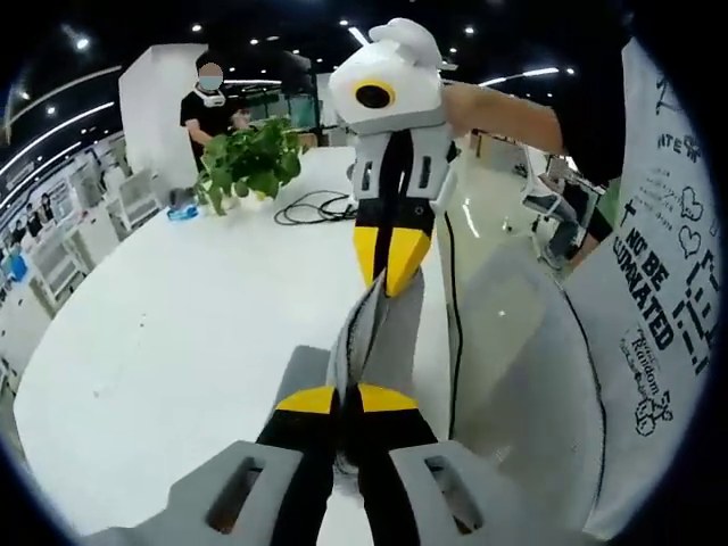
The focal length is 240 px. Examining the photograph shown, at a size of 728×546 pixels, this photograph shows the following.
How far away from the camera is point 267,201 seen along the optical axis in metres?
0.791

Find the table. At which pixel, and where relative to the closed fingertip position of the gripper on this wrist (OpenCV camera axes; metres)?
[171, 330], offset (-0.360, 0.057, 0.238)

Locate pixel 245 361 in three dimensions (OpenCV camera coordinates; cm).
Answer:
(-17.1, 13.2, 33.0)

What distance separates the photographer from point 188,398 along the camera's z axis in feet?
0.871

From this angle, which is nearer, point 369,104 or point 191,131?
point 369,104

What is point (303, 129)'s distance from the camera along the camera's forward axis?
1625mm

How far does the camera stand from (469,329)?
0.349 m

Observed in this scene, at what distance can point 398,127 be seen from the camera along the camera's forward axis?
6.27 inches

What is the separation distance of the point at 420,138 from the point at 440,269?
15.35 inches

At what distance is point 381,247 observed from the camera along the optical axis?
169 millimetres

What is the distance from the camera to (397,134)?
0.169m

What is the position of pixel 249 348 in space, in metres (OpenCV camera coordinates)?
(-0.170, 0.117, 0.349)

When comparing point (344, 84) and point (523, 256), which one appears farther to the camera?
point (523, 256)

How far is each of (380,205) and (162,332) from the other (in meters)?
0.475

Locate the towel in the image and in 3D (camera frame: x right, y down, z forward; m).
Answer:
[366,342], at (0.006, 0.039, 0.136)

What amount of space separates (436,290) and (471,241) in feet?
6.448

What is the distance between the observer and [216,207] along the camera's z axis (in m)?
0.638

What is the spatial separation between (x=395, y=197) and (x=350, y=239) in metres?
0.424

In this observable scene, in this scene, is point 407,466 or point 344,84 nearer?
point 407,466
